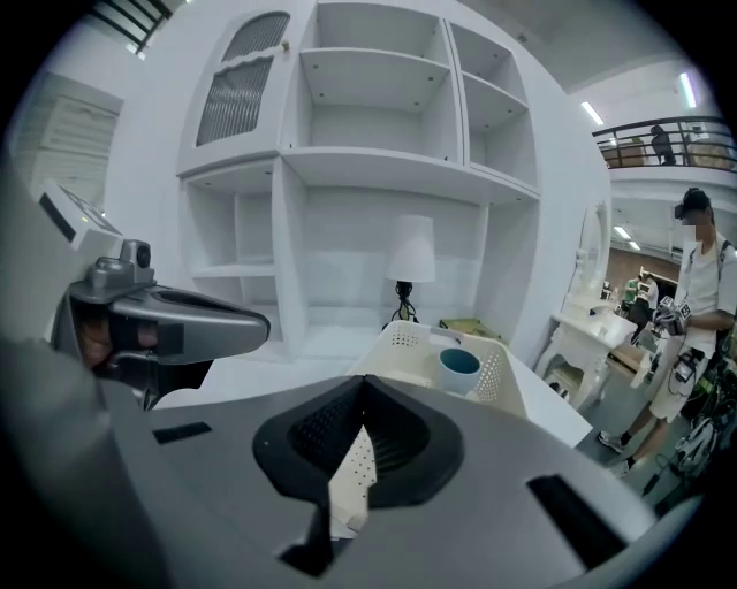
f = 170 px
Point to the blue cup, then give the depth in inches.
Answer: x=460, y=367, 12 inches
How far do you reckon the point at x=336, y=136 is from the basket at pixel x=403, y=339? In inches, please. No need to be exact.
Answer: 27 inches
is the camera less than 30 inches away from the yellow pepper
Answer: yellow pepper not visible
